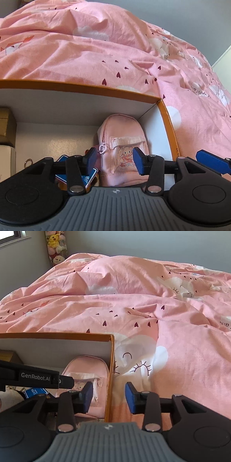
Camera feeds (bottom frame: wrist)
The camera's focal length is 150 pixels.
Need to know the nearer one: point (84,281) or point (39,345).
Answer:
point (39,345)
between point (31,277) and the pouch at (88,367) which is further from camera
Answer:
point (31,277)
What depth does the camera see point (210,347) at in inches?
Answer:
9.1
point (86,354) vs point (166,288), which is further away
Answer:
point (166,288)
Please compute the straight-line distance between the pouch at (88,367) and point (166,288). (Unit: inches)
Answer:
16.4
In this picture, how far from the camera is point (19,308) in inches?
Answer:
19.5
